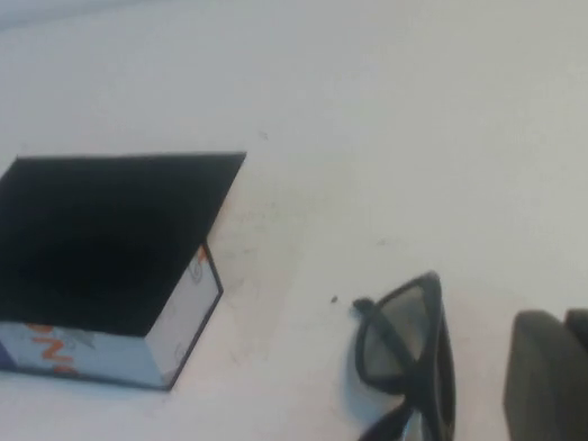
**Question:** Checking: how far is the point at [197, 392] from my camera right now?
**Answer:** About 13 inches

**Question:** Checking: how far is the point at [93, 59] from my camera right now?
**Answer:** About 26 inches

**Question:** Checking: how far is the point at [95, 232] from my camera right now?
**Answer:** About 15 inches

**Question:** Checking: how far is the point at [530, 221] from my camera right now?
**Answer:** About 14 inches

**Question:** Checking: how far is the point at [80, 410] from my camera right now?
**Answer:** About 13 inches

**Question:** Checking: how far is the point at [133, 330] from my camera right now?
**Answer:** About 12 inches

